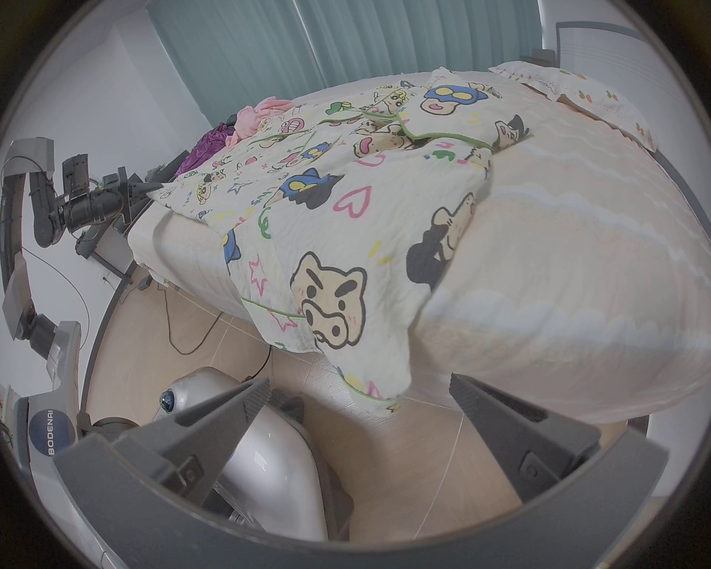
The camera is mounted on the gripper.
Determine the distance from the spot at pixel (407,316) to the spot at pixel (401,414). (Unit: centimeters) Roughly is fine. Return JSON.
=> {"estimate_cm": 44}
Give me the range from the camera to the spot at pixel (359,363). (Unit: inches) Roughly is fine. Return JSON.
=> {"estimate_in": 3}
